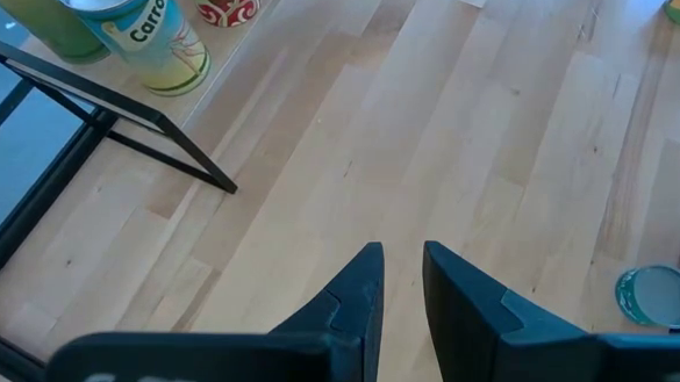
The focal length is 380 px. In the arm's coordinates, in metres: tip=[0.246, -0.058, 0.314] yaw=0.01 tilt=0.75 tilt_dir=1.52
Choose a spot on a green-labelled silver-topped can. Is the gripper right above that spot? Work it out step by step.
Green-labelled silver-topped can: at (68, 36)
Where the gripper would land: (358, 325)
Gap right in the picture ≈ -0.259 m
Gap up in the picture ≈ 0.226 m
Picture right, in the arm's axes = (cos(yaw), sin(yaw)) = (cos(0.01), sin(0.01)) = (1.000, 0.010)
Picture up, in the arm's axes = (-sin(yaw), cos(yaw)) = (-0.010, 1.000)
Move = gap right * picture right + gap up * picture up = -0.259 * (1.000, 0.010) + 0.226 * (-0.010, 1.000) = (-0.261, 0.223) m
New position = tip + move = (0.246, -0.058) + (-0.261, 0.223) = (-0.015, 0.165) m
Distance to move = sqrt((-0.261)^2 + 0.223^2) = 0.343 m
Lined up (within 0.02 m)? 0.343 >= 0.02, so no
